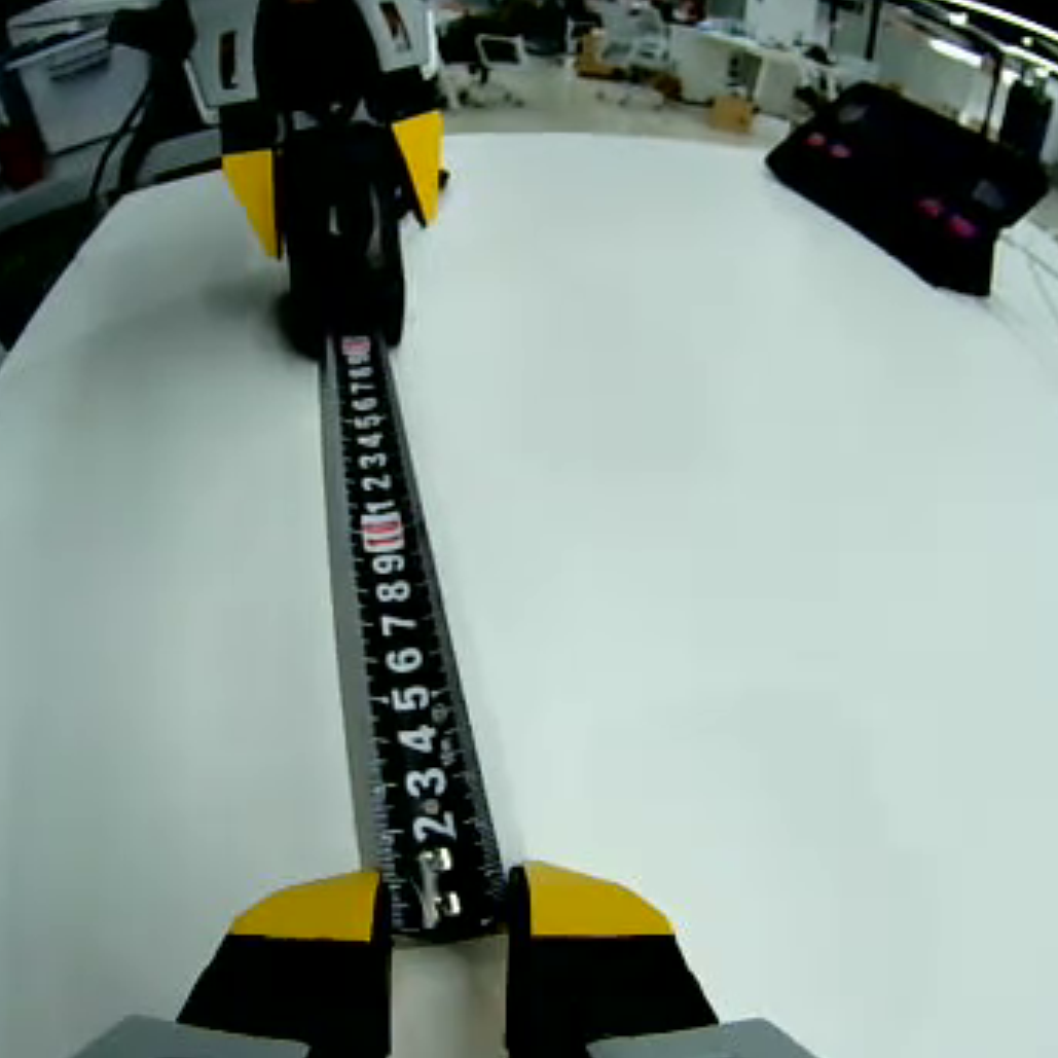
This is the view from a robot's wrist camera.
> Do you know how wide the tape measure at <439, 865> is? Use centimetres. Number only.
2.5
